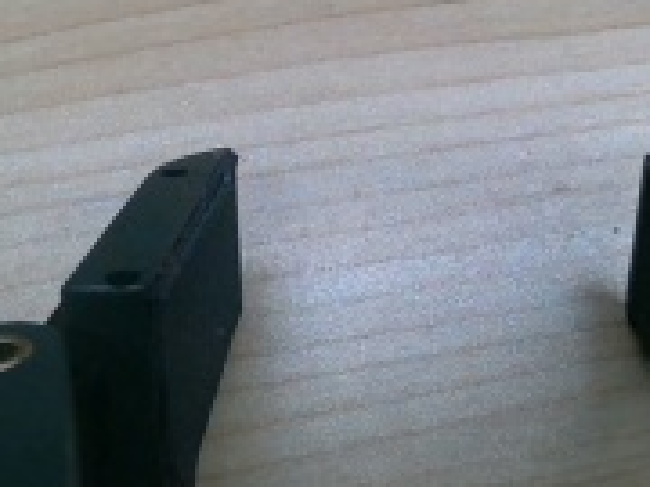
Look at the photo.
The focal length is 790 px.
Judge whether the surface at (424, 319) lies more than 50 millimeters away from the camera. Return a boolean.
true

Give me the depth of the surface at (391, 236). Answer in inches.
4.5 inches

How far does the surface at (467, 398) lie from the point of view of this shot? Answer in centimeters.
10.3 centimeters

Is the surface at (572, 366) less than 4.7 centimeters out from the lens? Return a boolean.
false

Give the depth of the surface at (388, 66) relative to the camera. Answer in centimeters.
12.6 centimeters

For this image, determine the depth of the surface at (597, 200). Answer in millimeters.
114 millimeters

